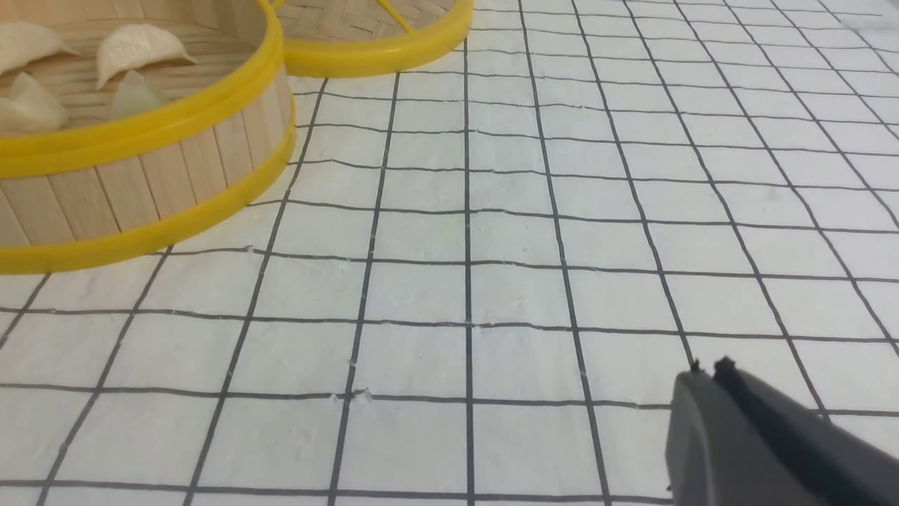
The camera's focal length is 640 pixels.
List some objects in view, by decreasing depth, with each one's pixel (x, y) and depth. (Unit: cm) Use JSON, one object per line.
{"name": "yellow bamboo steamer basket", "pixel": [324, 38], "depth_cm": 43.8}
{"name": "white dumpling", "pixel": [138, 46], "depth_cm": 36.1}
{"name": "white dumpling", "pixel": [22, 43], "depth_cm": 35.3}
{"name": "white dumpling", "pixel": [135, 94], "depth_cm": 34.0}
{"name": "white dumpling", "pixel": [29, 108], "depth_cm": 29.6}
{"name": "yellow bamboo steamer basket", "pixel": [93, 191], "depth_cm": 27.3}

